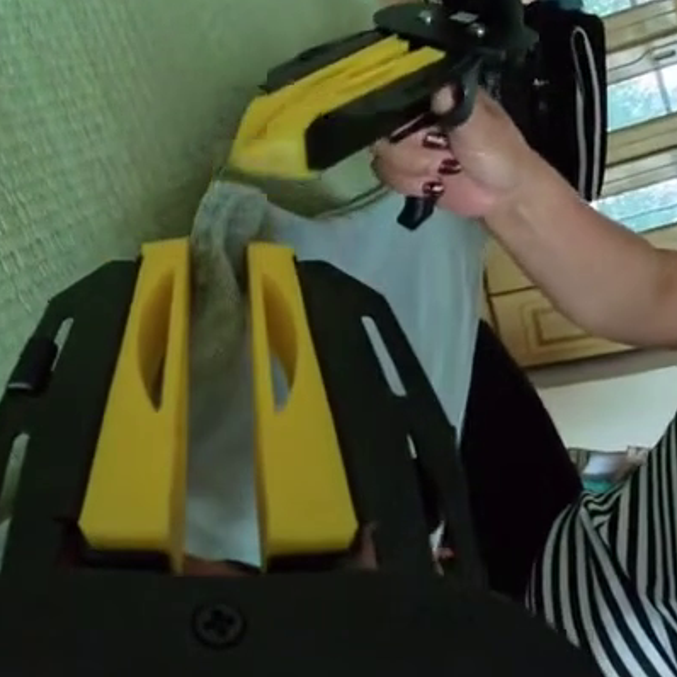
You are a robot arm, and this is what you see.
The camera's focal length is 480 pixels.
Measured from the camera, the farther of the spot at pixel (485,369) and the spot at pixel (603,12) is the spot at pixel (603,12).
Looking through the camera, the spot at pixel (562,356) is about 2.468m away.
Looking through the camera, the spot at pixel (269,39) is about 0.404m away.
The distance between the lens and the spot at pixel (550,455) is 0.797m.
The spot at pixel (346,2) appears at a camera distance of 0.642m.
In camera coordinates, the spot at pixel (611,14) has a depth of 1.514m.
